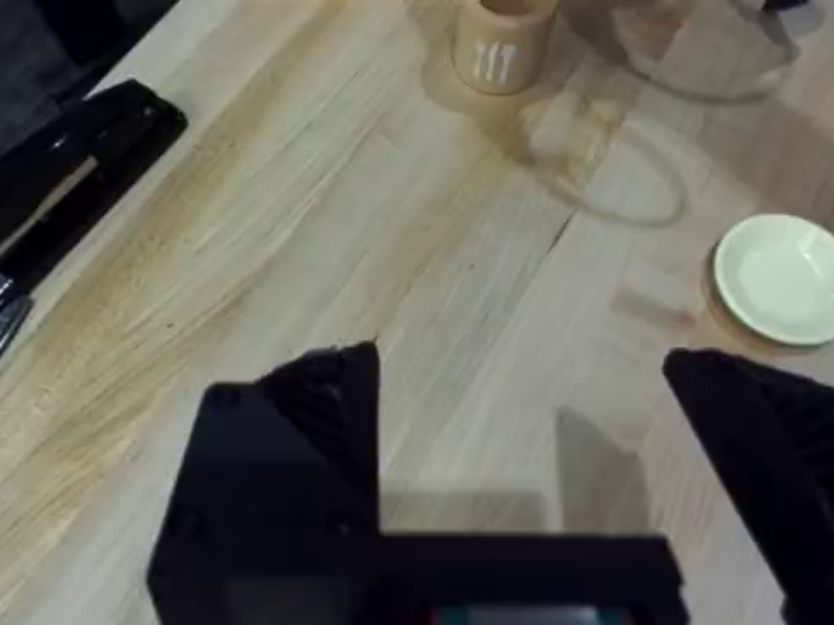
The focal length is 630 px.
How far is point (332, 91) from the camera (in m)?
0.423
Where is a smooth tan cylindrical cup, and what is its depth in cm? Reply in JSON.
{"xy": [503, 26], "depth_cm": 36.9}
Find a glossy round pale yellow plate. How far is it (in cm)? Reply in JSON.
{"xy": [789, 280], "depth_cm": 36.0}
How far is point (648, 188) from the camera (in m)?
0.389
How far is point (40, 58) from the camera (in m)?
1.522
